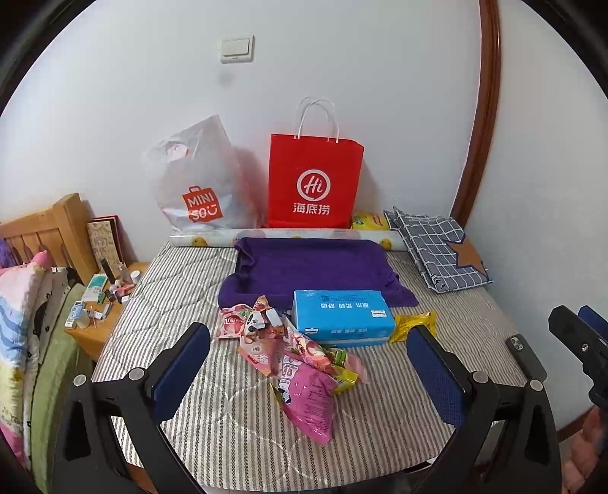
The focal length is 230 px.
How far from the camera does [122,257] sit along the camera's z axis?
0.683 m

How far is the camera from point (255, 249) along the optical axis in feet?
1.834

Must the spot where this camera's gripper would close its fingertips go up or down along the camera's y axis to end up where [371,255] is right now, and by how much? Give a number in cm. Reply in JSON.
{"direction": "up", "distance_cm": 4.1}

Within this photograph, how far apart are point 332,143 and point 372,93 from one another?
0.228 meters

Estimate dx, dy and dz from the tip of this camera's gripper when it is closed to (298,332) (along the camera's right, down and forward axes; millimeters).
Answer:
(-13, 66, 178)

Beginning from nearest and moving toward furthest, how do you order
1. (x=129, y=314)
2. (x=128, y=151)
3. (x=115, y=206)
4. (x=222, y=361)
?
(x=222, y=361) < (x=129, y=314) < (x=128, y=151) < (x=115, y=206)

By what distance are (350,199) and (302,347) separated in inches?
16.94

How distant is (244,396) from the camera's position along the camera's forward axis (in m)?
0.273

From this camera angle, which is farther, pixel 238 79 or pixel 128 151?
pixel 128 151

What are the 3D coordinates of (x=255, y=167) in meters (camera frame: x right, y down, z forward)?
(-0.150, -0.262, 0.624)

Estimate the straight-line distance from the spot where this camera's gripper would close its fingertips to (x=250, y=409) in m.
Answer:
0.222

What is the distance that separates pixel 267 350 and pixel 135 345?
0.790ft

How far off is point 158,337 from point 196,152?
0.376m

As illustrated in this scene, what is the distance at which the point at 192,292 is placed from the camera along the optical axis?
1.412 feet

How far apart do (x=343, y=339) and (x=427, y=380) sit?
0.273 metres

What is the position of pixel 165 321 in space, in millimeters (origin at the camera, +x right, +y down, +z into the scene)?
(-260, 115, 357)

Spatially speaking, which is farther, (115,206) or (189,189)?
(115,206)

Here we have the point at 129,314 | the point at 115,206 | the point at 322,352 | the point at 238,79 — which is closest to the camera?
the point at 322,352

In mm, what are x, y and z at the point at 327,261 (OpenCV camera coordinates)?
(46, 6, 558)

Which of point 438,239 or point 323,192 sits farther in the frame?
point 438,239

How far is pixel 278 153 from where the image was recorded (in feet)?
1.694

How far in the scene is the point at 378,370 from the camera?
32.5cm

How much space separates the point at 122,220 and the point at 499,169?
1.323m

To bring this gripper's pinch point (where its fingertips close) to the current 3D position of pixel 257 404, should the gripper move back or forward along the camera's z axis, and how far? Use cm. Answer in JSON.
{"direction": "forward", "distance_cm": 13.5}

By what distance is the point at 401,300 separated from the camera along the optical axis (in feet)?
1.479

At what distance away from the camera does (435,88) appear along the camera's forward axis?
50.3 cm

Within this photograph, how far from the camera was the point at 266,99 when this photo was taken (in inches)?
20.12
